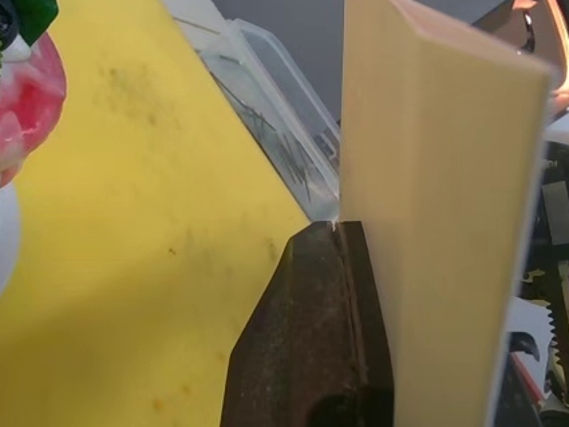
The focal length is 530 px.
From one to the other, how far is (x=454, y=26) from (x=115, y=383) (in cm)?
15.7

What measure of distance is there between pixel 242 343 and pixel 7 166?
81 millimetres

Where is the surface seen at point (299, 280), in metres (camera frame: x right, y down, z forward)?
(0.002, 0.009, 0.069)

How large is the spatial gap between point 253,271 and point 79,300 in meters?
0.12

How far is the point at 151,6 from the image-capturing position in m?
0.37

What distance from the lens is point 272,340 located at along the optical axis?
0.208 ft

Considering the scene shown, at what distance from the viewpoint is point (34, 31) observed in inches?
4.52

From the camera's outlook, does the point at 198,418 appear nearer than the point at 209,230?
Yes

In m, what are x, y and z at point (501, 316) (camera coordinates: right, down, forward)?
(0.019, 0.009, 0.046)

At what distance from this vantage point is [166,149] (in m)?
0.28

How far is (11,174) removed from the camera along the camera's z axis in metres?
0.13

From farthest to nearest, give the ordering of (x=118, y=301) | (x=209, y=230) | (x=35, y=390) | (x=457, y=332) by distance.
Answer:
(x=209, y=230)
(x=118, y=301)
(x=35, y=390)
(x=457, y=332)

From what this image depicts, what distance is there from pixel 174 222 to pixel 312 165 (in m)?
0.21

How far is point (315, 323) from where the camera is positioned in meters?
0.06

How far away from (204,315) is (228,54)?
0.814ft

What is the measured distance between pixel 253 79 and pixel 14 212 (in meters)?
0.29

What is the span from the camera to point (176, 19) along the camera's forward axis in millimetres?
458

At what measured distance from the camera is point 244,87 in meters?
0.43

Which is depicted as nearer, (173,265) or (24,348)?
(24,348)

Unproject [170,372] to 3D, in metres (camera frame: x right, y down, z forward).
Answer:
(-0.041, 0.058, 0.198)

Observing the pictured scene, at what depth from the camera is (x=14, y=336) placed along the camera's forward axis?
155 millimetres

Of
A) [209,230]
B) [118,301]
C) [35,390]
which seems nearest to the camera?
[35,390]

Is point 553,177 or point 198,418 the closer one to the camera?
point 553,177
